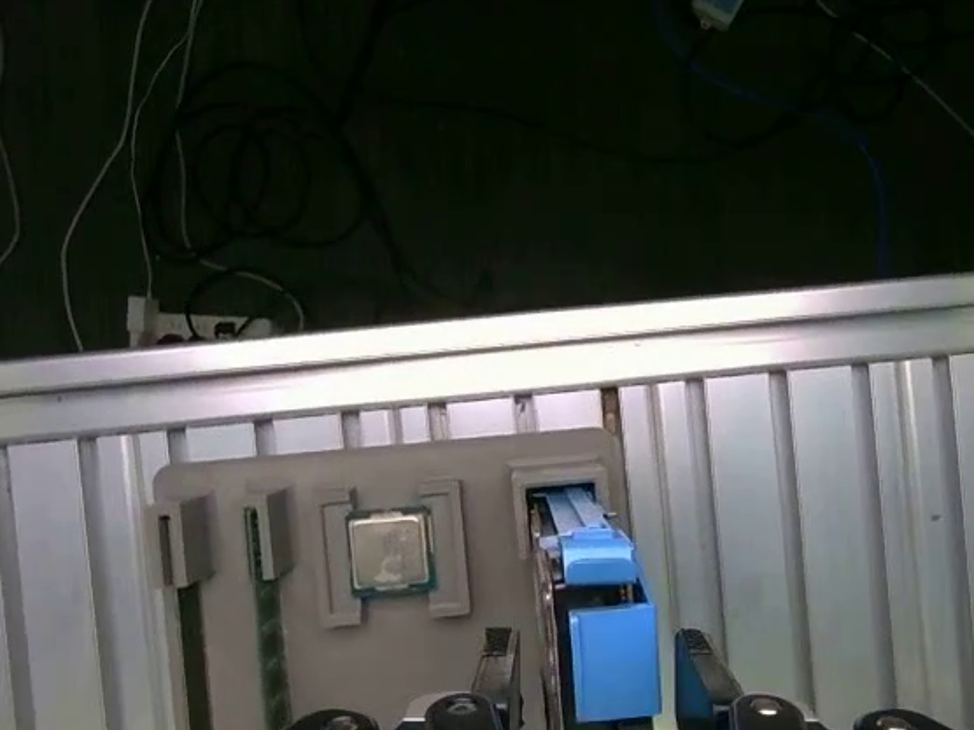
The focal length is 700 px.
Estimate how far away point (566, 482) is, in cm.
27.9
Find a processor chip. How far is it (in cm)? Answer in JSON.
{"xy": [391, 555], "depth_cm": 29.6}
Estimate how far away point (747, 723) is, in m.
0.10
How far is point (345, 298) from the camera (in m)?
1.15
